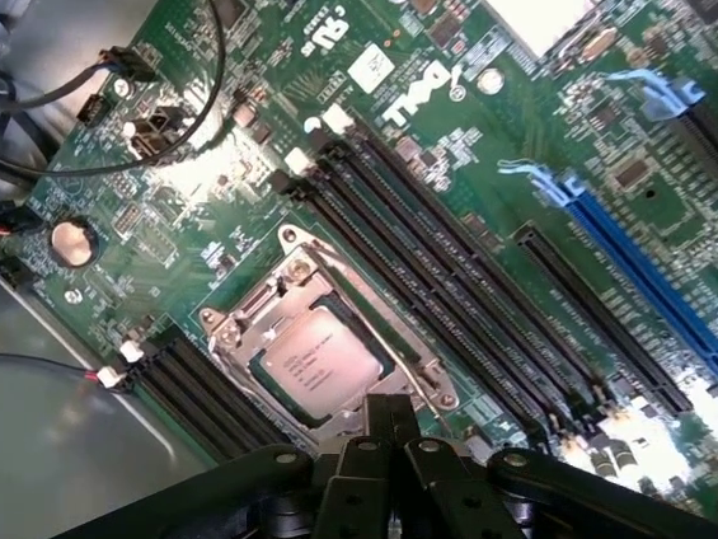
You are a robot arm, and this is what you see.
- Next: depth of the cpu at pixel column 319, row 366 minus depth of point column 554, row 102.
- 0.040 m
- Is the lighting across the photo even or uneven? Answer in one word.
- Uneven
- i need the depth for the green motherboard at pixel column 184, row 206
- 0.211 m
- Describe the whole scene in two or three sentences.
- A green Dell circuit board fills most of the view, with a square metal-topped processor held in a metal frame near the middle. Long black slots run diagonally on both sides of the processor, and there is a blue slot on the right. A black gripper reaches in from the bottom edge, and some dark cables cross the upper left.
- Which of these is closer to the viewer: point column 677, row 154 or point column 168, row 192?
- point column 677, row 154
- Is the camera closer to point column 558, row 79 than to point column 116, row 334? Return a boolean.
- true
